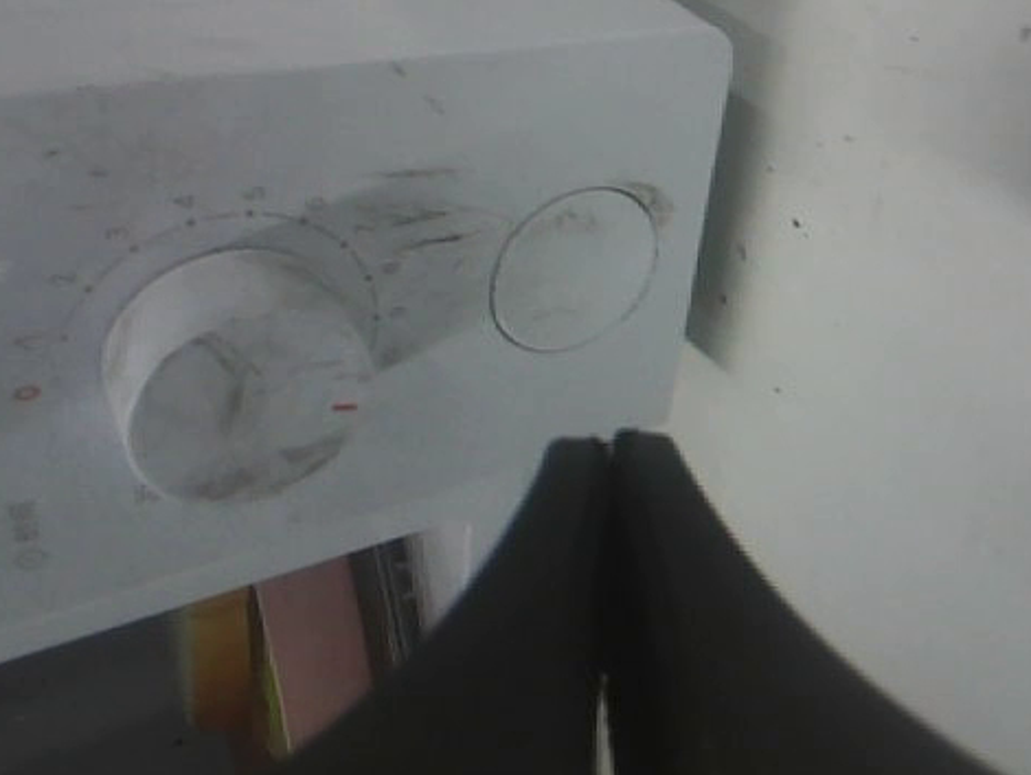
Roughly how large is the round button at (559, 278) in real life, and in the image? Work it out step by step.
Physical size ≈ 3.5 cm
Edges: (497, 320), (650, 218)
Size in pixels = sqrt((650 - 497)^2 + (320 - 218)^2) = 184 px
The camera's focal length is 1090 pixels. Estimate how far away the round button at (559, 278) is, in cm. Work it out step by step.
Depth = focal length * physical size / size in pixels = 1090 * 3.5 / 184 = 20.7 cm
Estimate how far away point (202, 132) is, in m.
0.157
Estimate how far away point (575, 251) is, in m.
0.205
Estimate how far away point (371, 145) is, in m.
0.172
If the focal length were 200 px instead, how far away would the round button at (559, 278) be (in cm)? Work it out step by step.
Depth = focal length * physical size / size in pixels = 200 * 3.5 / 184 = 3.8 cm
